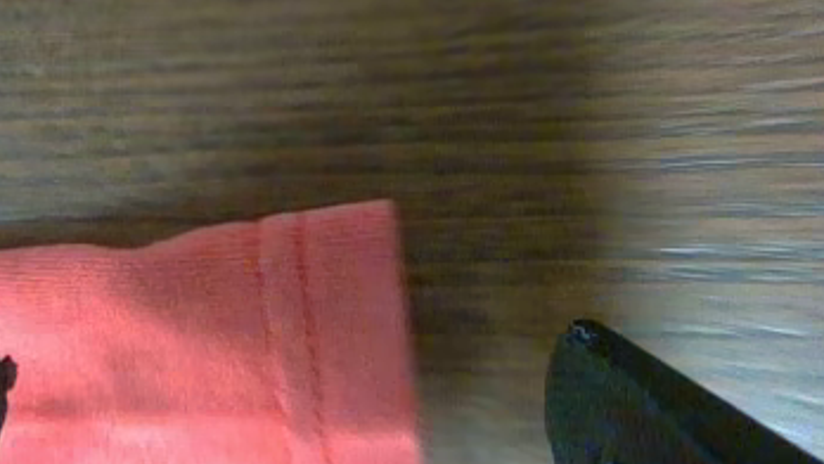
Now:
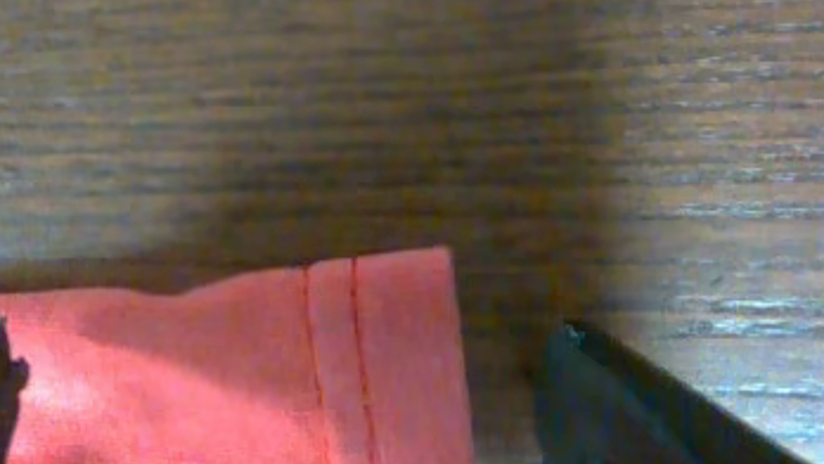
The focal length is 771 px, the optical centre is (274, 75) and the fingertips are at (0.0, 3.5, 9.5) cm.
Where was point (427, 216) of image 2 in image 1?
[376, 172]
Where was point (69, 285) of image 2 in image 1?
[37, 242]
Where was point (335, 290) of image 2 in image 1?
[283, 241]
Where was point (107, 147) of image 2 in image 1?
[74, 113]
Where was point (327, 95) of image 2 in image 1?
[283, 61]
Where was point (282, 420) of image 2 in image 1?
[234, 363]
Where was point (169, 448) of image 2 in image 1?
[131, 393]
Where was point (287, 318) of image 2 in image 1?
[239, 268]
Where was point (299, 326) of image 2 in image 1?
[249, 275]
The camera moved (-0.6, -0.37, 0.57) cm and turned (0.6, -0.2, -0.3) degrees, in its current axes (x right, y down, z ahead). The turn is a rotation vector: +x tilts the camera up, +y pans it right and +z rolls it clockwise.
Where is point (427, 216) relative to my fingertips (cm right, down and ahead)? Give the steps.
Match in image 1: (376, 172)
Lens distortion: small
With the camera's turn undone = (376, 172) rotated by (-0.6, 0.2, 0.3) degrees = (378, 181)
Disparity in x = 378 - 427 = -49 px
Pixels from centre = 378 - 274 = 104 px
Depth = (focal length · move right - pixels from centre · move ahead) / disparity = (771 · (-0.6) - 104 · 0.57) / (-49) = (-462.6 - 59.28) / (-49) = -521.88 / (-49) = 10.7 cm
Right of the camera = (x - centre x) · depth / focal length = (427 - 274) · 10.7 / 771 = 2.1 cm
Down from the camera = (y - centre y) · depth / focal length = (216 - 75) · 10.7 / 771 = 2.0 cm
From the fingertips = (right, down, depth) - fingertips = (2.1, 2.0, 10.7) - (0.0, 3.5, 9.5) = (2.1, -1.5, 1.2) cm
Between the fingers? no
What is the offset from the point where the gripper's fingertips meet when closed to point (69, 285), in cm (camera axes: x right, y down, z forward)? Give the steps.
Match in image 1: (37, 242)
Lens distortion: small
With the camera's turn undone = (37, 242) rotated by (-0.6, 0.2, 0.3) degrees = (39, 249)
Disparity in y = 249 - 285 = -36 px
Pixels from centre = 249 - 75 = 174 px
Depth = (focal length · move down - pixels from centre · move ahead) / disparity = (771 · (-0.37) - 174 · 0.57) / (-36) = (-285.27 - 99.18) / (-36) = -384.45 / (-36) = 10.7 cm
Right of the camera = (x - centre x) · depth / focal length = (69 - 274) · 10.7 / 771 = -2.8 cm
Down from the camera = (y - centre y) · depth / focal length = (285 - 75) · 10.7 / 771 = 2.9 cm
From the fingertips = (right, down, depth) - fingertips = (-2.8, 2.9, 10.7) - (0.0, 3.5, 9.5) = (-2.8, -0.6, 1.2) cm
Between the fingers? maybe
